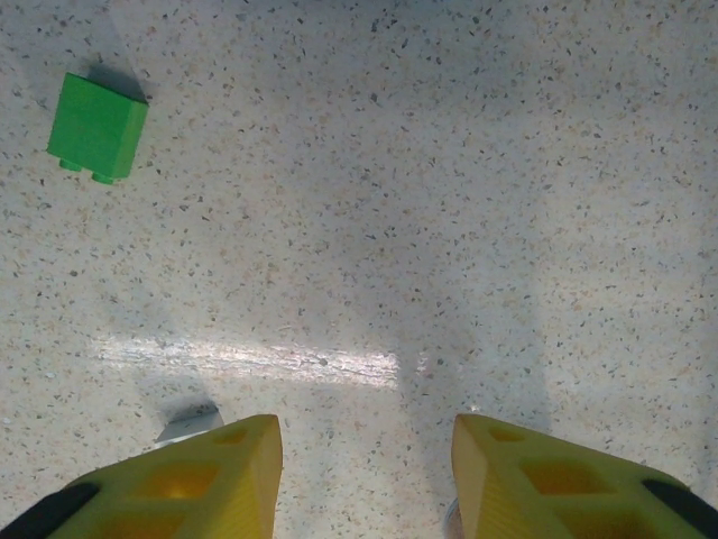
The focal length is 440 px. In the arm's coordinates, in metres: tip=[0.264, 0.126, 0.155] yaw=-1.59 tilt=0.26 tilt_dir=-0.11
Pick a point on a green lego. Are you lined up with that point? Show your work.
Green lego: at (98, 124)
Spot straight below the gripper: (358, 284)
Error right in the picture ≈ -0.119 m
Error up in the picture ≈ 0.082 m
Picture right, in the arm's axes = (cos(yaw), sin(yaw)) = (cos(-1.59), sin(-1.59)) = (-0.019, -1.000)
Picture up, in the arm's axes = (-sin(yaw), cos(yaw)) = (1.000, -0.019)
Move = error right × picture right + error up × picture up = -0.119 × (-0.019, -1.000) + 0.082 × (1.000, -0.019) = (0.084, 0.117) m
Target = tip + move = (0.264, 0.126) + (0.084, 0.117) = (0.348, 0.243) m
Distance to move = √(0.084² + 0.117²) = 0.144 m
Lined up (within 0.02 m)? 0.144 ≥ 0.02, so no
